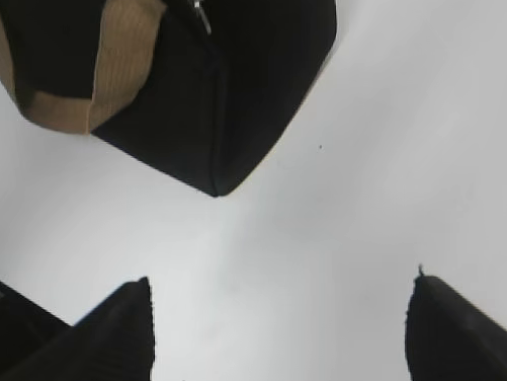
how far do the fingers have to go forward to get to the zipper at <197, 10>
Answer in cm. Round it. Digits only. 13
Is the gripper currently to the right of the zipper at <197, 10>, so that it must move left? yep
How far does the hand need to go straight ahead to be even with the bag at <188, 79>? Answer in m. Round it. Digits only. 0.15
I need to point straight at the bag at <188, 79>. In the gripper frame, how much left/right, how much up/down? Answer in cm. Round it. 4 left and 3 up
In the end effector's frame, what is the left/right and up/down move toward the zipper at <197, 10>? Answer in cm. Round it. 3 left and 6 up
